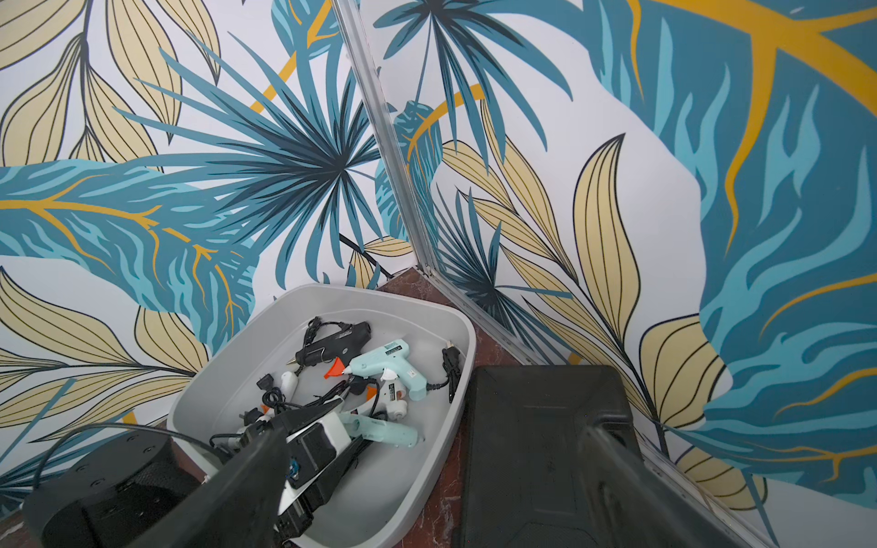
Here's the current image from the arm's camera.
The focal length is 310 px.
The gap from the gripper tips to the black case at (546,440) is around 12.2 inches.
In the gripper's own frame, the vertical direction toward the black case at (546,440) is down.
